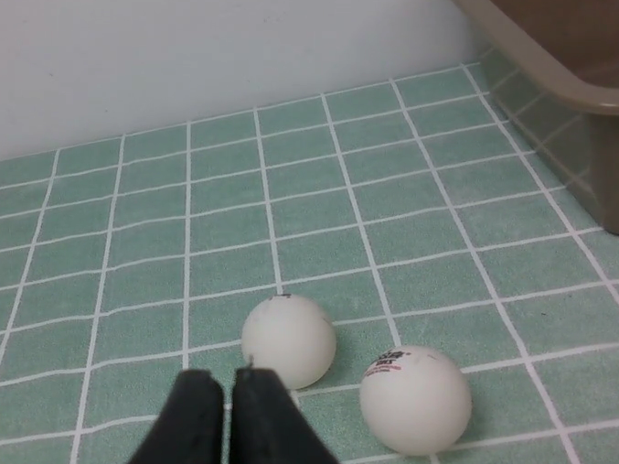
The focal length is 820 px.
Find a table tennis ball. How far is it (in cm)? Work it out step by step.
Location: (413, 386)
Opposite edges: (360, 400), (471, 400)
Size in pixels = 471 - 360 = 111 px
Physical size: about 3.8 cm
Depth = focal length * physical size / size in pixels = 820 * 3.8 / 111 = 28.1 cm
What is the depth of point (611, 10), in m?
0.493
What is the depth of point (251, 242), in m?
0.431
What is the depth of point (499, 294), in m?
0.365
